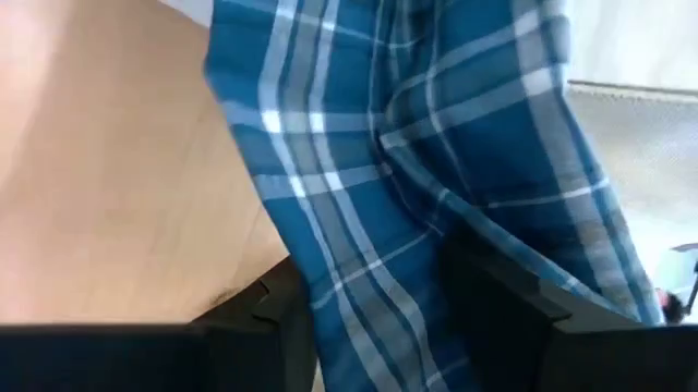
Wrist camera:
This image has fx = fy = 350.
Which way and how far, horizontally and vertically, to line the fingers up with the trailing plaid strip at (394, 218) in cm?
Move 0.3 cm right and 1.4 cm up to align with the trailing plaid strip.
